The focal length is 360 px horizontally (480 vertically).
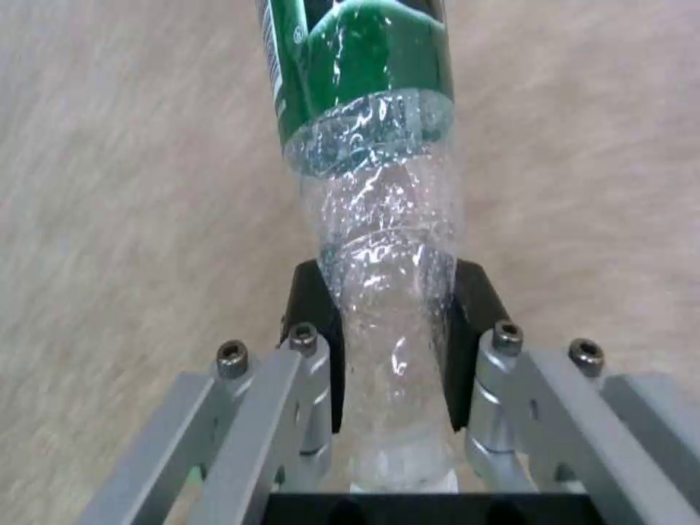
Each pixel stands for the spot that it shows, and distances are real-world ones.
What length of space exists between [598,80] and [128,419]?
1.060ft

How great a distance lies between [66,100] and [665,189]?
0.372 meters

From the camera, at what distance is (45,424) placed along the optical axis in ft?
0.591

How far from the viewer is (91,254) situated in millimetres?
197

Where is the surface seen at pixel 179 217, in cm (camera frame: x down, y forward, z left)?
(-2.0, 20.3, 9.8)

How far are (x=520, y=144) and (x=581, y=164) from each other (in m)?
0.040

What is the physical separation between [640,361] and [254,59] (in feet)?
0.875

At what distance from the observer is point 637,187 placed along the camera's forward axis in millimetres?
225

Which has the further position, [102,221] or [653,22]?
[653,22]

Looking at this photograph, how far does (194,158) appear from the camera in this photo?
21.0 centimetres

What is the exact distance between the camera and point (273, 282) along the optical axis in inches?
7.85

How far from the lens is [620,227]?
0.219 metres

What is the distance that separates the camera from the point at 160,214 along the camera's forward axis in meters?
0.203

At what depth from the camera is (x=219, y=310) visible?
194mm

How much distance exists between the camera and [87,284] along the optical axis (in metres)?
0.194

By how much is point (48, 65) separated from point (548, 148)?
1.022ft

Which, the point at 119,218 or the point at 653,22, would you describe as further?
the point at 653,22

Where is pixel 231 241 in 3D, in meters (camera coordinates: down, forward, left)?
(-0.009, 0.202, 0.068)

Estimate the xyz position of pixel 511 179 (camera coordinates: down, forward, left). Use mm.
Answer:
(-39, 221, -99)

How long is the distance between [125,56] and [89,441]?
16.9cm

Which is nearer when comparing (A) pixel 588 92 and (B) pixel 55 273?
(B) pixel 55 273
